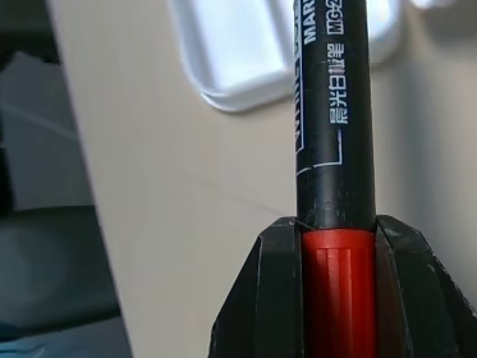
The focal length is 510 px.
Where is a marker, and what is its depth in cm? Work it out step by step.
Pixel: (333, 83)
Opposite edges: (296, 147), (371, 146)
Size in the image = √((371 - 296)² + (147 - 146)²) = 75 px
Actual size ≈ 1.8 cm
Distance from the camera = focal length · actual size / size in the image = 510 · 1.8 / 75 = 12.2 cm
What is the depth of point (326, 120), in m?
0.117
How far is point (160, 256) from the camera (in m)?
0.204
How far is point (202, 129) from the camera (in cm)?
20.8
